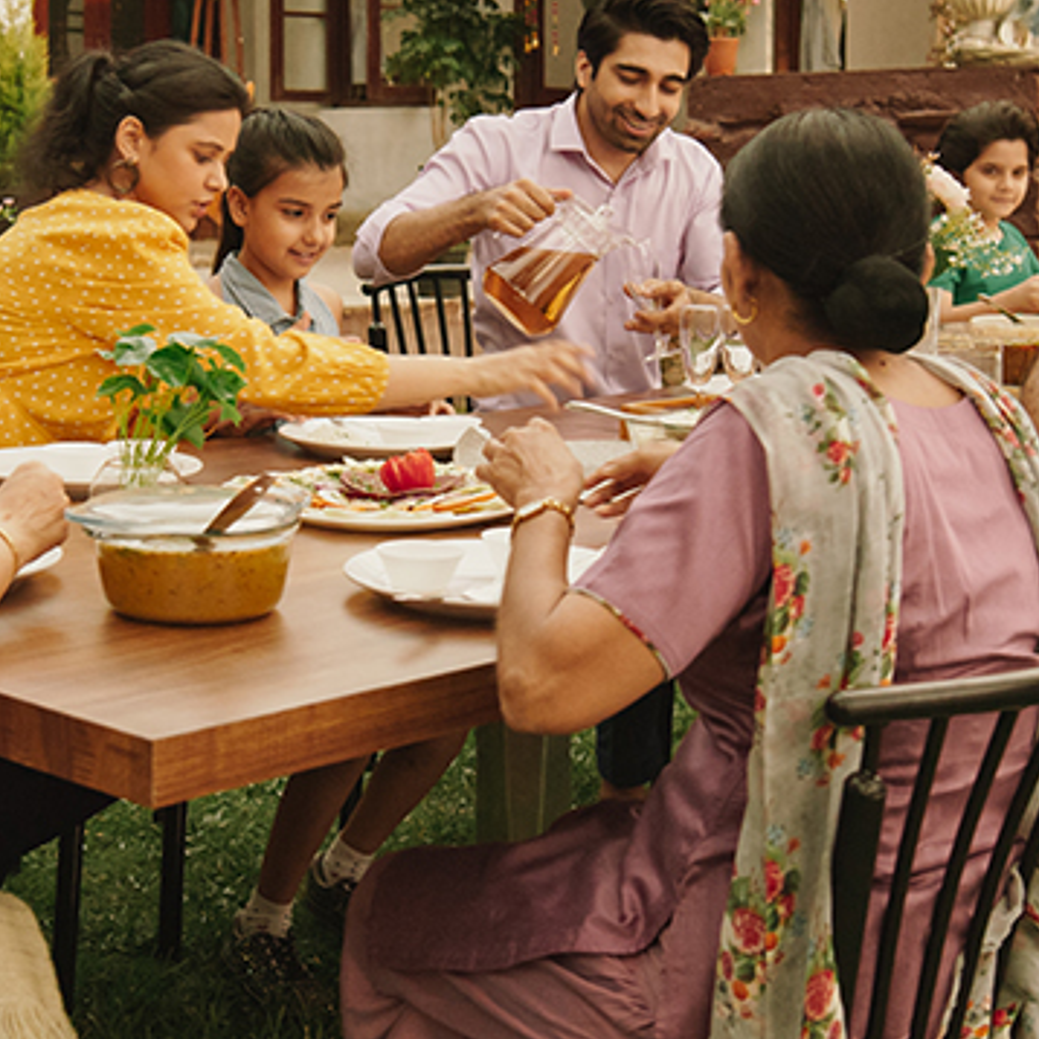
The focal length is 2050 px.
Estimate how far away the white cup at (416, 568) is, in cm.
180.7
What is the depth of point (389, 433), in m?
2.699
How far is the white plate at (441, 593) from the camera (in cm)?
186.8
